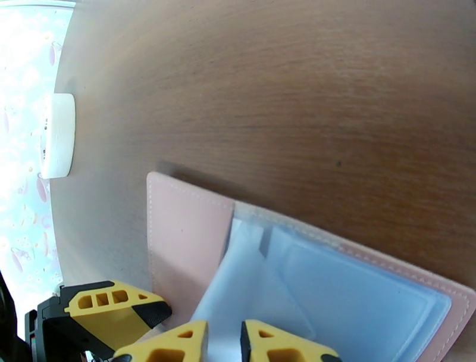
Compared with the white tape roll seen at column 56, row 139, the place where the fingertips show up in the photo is lower.
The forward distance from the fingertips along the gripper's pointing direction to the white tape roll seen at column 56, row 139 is 0.18 meters.
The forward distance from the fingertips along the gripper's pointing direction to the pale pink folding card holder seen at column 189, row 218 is 0.05 meters.
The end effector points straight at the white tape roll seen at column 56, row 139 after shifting 0.21 meters to the left and 0.04 meters up.
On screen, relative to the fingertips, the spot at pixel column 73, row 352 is lower.
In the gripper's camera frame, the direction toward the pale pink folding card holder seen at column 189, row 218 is up.
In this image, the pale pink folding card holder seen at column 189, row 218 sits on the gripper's left.
